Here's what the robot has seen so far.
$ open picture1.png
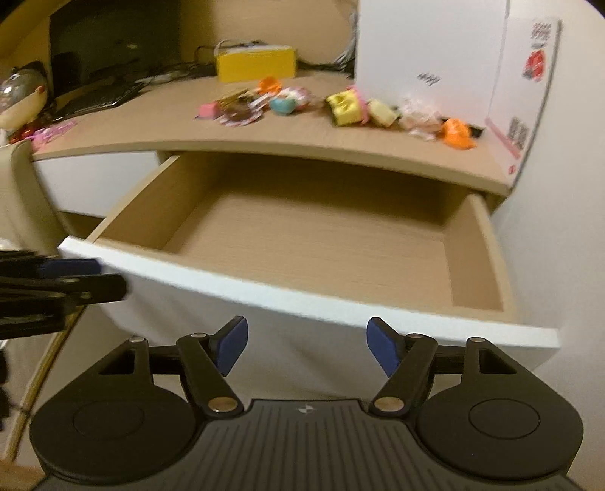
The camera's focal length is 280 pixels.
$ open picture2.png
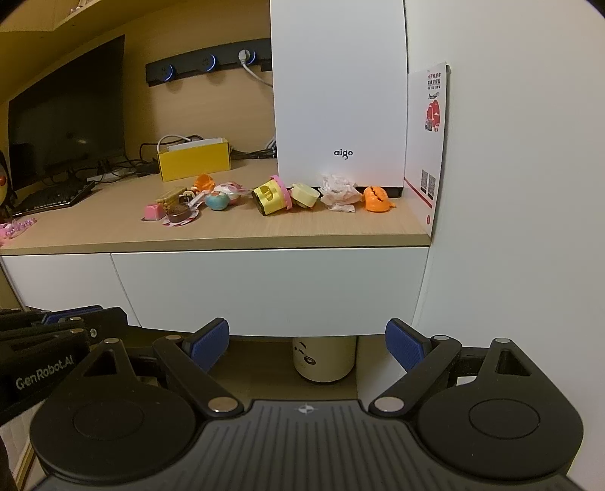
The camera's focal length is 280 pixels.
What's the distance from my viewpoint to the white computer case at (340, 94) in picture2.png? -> 35.4 centimetres
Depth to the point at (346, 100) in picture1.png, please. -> 30.0 centimetres
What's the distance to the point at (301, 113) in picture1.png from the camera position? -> 35.5 centimetres
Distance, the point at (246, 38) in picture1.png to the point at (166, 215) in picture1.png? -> 56.3 centimetres
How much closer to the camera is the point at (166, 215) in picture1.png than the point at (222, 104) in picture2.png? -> 29.8 centimetres
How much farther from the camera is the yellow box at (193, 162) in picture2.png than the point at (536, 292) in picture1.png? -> 40.3 centimetres
